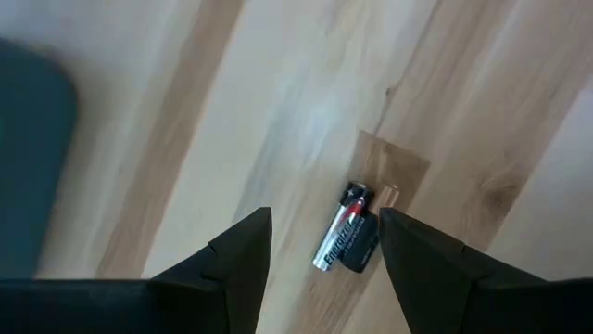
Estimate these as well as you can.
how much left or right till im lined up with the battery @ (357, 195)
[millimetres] Right: 19 mm
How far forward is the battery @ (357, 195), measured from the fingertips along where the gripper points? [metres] 0.043 m
